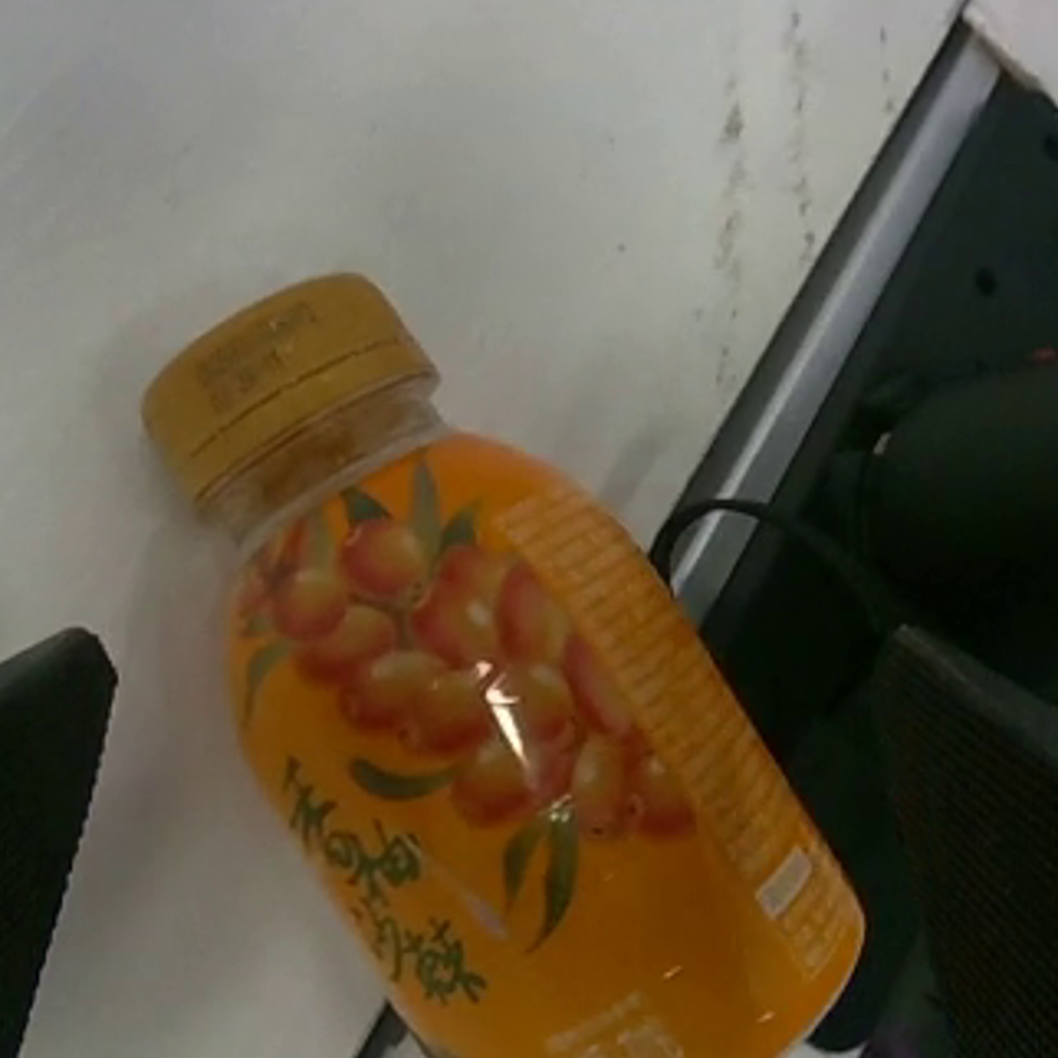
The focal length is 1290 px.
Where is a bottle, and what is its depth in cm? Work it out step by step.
Position in the image: (501, 744)
Edge pixels: (287, 825), (664, 592)
Span in the image = sqrt((664 - 287)^2 + (825 - 592)^2) = 443 px
Actual span ≈ 5.7 cm
Distance from the camera = focal length * actual span / span in the image = 1290 * 5.7 / 443 = 16.6 cm
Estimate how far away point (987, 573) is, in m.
0.207
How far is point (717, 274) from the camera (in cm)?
24.7
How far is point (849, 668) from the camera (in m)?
0.247
